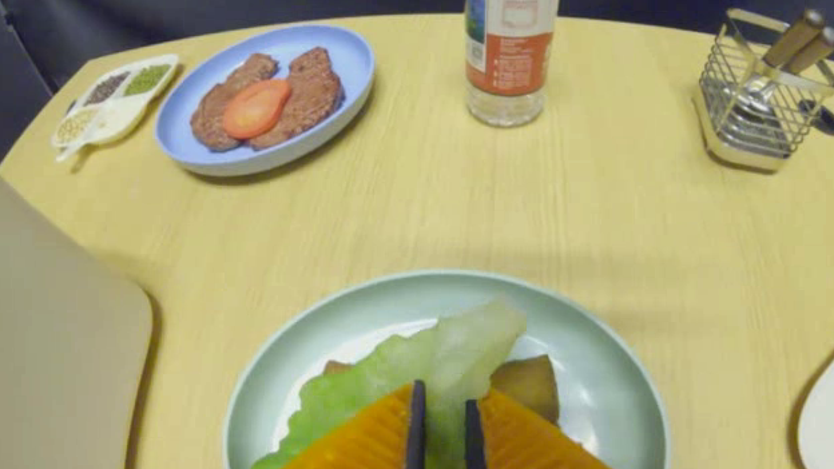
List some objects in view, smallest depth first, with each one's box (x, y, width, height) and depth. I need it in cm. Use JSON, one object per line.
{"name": "orange tomato slice", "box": [222, 79, 69, 61], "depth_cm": 31.4}
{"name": "brown meat patty", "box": [190, 52, 87, 99], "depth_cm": 32.3}
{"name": "brown meat patty", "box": [247, 47, 96, 103], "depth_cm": 33.8}
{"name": "white small dish", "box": [51, 53, 129, 109], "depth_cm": 34.3}
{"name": "blue plate", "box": [155, 24, 221, 152], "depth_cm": 36.8}

